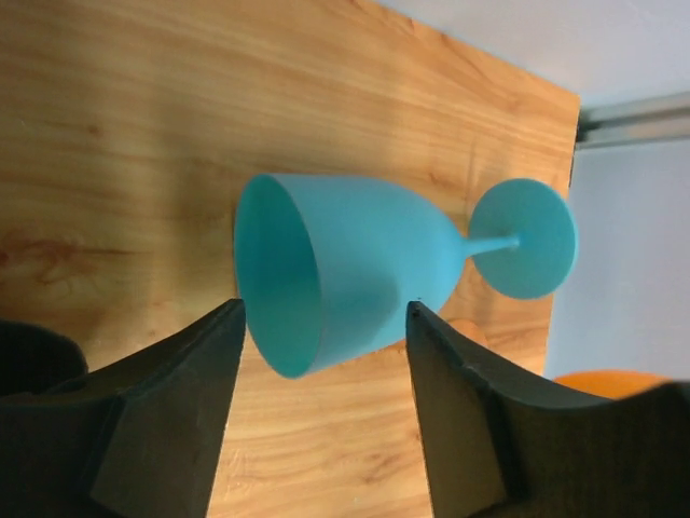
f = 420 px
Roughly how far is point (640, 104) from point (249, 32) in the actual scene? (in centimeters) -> Around 32.2 cm
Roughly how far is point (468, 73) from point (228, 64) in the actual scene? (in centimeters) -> Around 16.0 cm
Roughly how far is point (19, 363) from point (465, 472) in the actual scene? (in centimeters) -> Around 13.7 cm
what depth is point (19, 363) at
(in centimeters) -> Around 13.2 cm
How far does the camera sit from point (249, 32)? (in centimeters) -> Around 19.5 cm
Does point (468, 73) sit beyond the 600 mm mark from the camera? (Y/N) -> N
